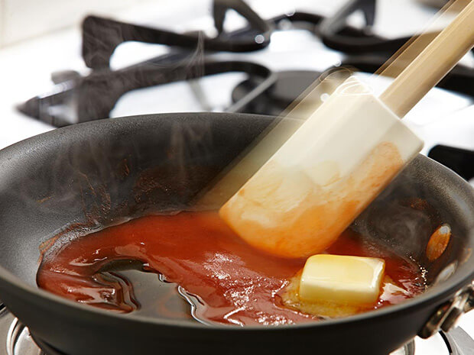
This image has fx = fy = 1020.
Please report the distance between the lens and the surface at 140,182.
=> about 0.486 m
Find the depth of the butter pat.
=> about 0.406 m
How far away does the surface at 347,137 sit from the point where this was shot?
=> about 0.433 m
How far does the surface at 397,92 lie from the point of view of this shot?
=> about 0.427 m
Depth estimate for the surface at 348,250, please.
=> about 0.465 m
